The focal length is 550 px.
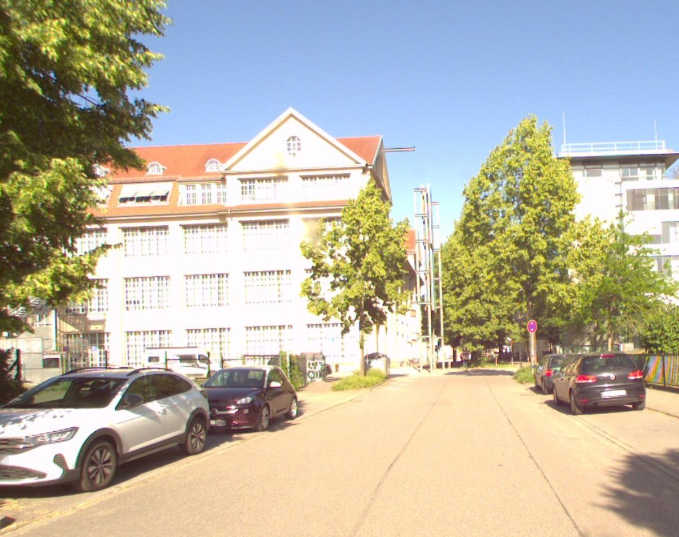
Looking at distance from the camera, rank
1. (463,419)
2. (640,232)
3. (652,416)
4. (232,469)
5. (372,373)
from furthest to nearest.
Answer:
(640,232) > (372,373) > (463,419) > (652,416) > (232,469)

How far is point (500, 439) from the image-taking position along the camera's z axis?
9.00 metres

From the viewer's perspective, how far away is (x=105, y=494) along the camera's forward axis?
7326 millimetres

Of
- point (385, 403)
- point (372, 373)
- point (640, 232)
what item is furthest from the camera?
point (640, 232)

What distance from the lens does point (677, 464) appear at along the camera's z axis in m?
6.11

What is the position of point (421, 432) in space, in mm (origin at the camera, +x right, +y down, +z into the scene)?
(1621, 3154, 10378)

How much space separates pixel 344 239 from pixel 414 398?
1228 cm

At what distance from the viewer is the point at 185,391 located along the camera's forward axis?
10047 mm

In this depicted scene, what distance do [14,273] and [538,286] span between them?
2219 cm

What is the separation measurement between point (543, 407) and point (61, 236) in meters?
11.6

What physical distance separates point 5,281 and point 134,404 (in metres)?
2.28

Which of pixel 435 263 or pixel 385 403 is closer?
pixel 385 403

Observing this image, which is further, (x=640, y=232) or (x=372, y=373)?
(x=640, y=232)

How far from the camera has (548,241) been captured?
84.5 feet

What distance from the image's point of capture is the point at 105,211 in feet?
24.6

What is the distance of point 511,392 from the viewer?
19.9 metres

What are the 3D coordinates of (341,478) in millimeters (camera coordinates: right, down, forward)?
(43, 2621, 6820)

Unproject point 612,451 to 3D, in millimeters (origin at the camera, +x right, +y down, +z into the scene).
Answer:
(4060, 2654, 7291)

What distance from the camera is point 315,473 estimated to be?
24.1 ft

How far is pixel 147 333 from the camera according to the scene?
59.3 m

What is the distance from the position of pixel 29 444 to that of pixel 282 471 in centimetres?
290

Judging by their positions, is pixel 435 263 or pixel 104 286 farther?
pixel 435 263

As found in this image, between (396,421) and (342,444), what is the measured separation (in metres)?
3.14
